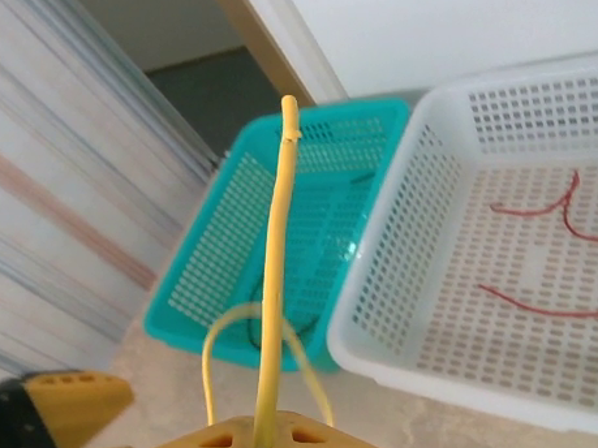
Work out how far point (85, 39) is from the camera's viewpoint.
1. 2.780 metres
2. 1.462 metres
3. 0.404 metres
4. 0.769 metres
4
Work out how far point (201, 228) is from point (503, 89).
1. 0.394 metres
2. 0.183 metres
1
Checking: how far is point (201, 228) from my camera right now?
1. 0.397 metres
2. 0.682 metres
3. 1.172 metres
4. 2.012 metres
2
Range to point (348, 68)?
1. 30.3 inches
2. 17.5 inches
1
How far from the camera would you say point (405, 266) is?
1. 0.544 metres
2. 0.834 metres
1
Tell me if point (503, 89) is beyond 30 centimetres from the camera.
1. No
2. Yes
2
